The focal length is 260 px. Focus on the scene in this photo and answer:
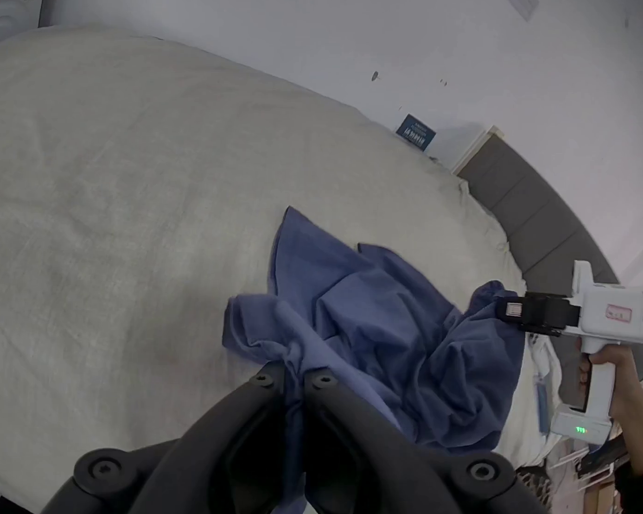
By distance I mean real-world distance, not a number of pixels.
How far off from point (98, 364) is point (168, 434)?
75 mm

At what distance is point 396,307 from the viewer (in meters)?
0.310

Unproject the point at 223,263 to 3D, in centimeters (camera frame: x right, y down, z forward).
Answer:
(-9.8, 0.7, 25.2)

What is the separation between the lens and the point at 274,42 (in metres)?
0.773

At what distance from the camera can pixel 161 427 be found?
14.0 cm

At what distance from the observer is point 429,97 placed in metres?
0.961

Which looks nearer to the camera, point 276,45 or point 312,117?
point 312,117

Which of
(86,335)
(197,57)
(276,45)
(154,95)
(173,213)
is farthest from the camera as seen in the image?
(276,45)

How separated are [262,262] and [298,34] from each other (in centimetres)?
97.7

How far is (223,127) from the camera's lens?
392mm

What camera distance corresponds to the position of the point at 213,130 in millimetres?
375

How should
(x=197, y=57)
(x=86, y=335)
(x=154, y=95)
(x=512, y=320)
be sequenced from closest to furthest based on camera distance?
(x=86, y=335) → (x=512, y=320) → (x=154, y=95) → (x=197, y=57)

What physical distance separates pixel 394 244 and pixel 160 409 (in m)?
0.403

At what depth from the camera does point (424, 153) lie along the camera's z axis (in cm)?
116.7

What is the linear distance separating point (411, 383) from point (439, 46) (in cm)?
119.6

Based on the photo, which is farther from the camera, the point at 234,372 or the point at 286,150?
the point at 286,150

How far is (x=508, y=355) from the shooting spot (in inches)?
9.08

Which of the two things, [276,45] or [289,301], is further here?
[276,45]

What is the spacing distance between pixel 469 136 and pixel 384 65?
1.831 ft

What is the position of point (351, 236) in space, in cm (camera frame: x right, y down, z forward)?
(4.5, -3.1, 39.1)

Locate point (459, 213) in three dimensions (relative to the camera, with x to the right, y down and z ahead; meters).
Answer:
(0.425, -0.128, 0.731)

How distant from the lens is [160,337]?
0.179 m

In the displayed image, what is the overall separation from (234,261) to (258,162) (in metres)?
0.193
